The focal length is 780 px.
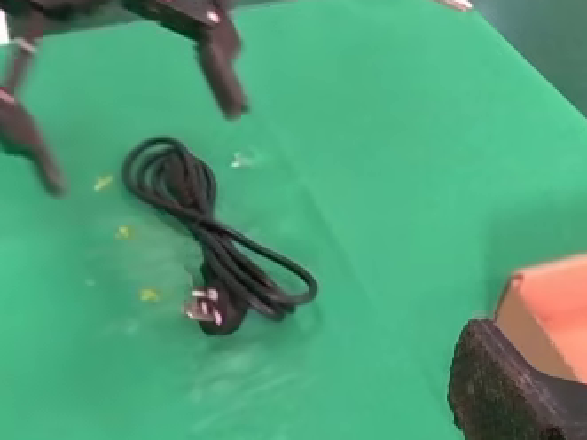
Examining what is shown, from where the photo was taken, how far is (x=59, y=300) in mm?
494

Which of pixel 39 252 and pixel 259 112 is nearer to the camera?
pixel 39 252

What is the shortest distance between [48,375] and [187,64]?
0.362m

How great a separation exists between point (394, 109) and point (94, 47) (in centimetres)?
27.9

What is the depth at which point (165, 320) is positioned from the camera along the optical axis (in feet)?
1.622

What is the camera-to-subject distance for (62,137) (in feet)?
2.039

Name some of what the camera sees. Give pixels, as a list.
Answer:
- cable [215,233]

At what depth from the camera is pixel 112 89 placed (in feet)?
2.226

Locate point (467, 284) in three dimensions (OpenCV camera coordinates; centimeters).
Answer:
(11.5, 4.6, 55.6)

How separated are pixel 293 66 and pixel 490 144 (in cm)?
18.6

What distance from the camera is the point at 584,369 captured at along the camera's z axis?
50.7 cm

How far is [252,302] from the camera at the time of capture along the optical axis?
504mm

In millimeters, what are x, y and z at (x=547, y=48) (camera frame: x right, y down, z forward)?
(631, -432, 2188)

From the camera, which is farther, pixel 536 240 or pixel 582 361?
pixel 536 240

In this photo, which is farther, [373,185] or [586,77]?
[586,77]

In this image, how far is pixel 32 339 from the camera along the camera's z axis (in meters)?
0.468

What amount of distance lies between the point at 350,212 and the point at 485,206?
0.340 feet

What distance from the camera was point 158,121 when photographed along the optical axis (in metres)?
0.651
